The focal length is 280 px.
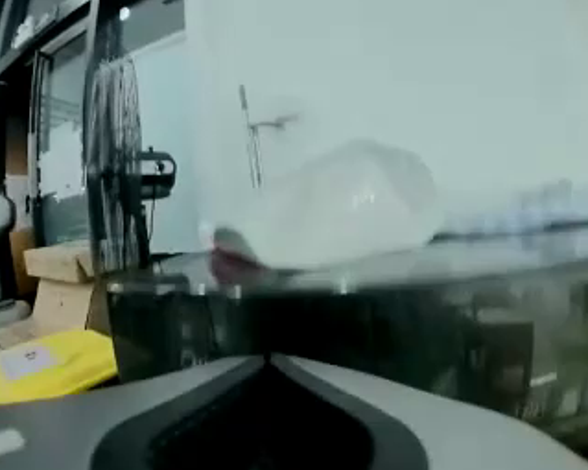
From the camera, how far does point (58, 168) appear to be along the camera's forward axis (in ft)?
4.877

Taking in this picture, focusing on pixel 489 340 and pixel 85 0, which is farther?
pixel 85 0

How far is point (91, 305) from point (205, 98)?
91.3 cm

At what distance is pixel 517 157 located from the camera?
739mm

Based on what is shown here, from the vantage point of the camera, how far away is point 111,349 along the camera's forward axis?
0.659 m

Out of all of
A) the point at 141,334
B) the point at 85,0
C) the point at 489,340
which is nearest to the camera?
the point at 489,340

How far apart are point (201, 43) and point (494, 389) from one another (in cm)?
122.9

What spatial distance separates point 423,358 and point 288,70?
0.968m

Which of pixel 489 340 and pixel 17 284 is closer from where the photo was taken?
pixel 489 340

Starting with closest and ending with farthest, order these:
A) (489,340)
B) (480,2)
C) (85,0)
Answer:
(489,340) < (480,2) < (85,0)

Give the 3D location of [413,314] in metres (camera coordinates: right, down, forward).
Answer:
(0.055, 0.036, 0.121)

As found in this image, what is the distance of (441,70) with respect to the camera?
0.759 meters

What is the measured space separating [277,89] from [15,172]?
101.48 inches

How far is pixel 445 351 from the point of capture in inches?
4.64

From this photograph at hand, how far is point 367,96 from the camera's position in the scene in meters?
0.821

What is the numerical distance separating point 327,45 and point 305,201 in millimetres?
880

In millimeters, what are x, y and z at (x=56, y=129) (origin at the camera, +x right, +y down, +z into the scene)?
(-1643, -728, 1476)

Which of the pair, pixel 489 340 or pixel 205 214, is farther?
pixel 205 214

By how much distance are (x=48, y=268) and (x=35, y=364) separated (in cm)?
60.9

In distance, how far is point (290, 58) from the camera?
85.6 cm

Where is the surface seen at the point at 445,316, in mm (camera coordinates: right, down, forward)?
(69, 37, 118)

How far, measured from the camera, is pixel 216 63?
0.911 m

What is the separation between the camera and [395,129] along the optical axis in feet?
2.678
